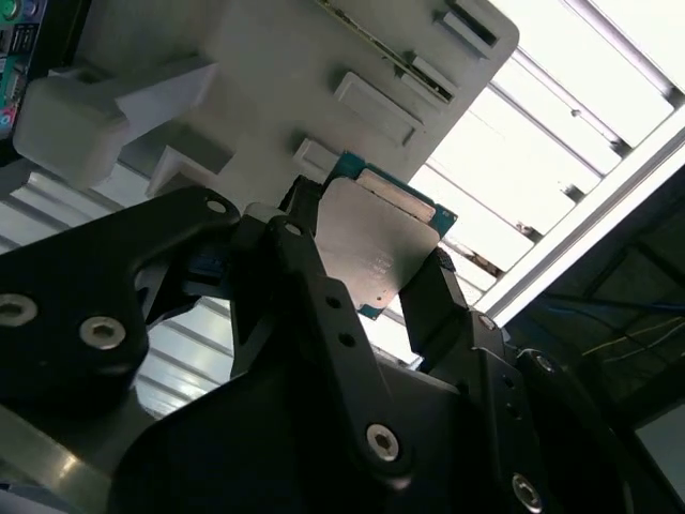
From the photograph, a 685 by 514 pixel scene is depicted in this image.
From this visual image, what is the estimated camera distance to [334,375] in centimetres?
7.0

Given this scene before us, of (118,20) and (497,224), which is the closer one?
(118,20)

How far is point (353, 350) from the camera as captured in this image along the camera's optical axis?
3.07 inches

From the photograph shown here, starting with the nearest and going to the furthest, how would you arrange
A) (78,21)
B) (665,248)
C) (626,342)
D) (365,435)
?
(365,435) → (78,21) → (665,248) → (626,342)

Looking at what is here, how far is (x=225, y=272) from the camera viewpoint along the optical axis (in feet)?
0.350

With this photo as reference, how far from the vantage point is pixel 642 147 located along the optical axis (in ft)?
0.909

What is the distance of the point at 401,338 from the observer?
366mm

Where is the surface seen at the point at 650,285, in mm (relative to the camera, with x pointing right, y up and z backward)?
(914, -93, -1238)

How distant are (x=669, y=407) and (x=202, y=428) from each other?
1385mm

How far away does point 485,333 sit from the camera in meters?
0.117

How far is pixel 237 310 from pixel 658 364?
5.647 ft

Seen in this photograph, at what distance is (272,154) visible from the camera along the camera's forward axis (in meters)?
0.281

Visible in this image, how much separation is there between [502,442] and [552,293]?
1335 mm

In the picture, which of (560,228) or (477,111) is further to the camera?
(560,228)

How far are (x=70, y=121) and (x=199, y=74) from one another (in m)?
0.117

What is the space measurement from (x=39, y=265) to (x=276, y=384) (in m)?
0.044

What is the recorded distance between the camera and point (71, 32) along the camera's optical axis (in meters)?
0.243

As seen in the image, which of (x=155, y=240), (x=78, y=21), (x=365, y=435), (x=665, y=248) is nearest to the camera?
(x=365, y=435)

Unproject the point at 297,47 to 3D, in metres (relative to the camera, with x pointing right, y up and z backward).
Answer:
(-0.026, 0.122, -0.249)

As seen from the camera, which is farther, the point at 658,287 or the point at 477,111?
the point at 658,287

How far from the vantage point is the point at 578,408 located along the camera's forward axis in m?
0.100

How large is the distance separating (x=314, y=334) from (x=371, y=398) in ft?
0.052

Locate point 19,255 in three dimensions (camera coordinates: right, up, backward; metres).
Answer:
(-0.052, 0.000, -0.068)
